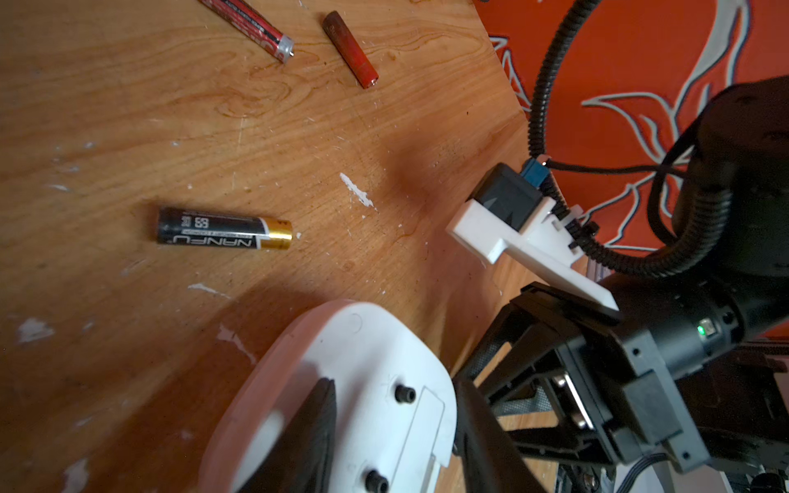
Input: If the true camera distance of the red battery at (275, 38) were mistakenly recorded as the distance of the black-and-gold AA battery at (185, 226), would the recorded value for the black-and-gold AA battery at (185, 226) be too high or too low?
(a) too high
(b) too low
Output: (a) too high
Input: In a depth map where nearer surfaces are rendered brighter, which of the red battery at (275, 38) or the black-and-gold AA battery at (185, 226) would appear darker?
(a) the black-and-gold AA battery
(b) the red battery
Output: (b) the red battery
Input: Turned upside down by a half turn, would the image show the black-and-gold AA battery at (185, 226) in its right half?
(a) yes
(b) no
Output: (a) yes
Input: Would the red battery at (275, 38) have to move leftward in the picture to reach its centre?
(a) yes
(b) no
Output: (b) no
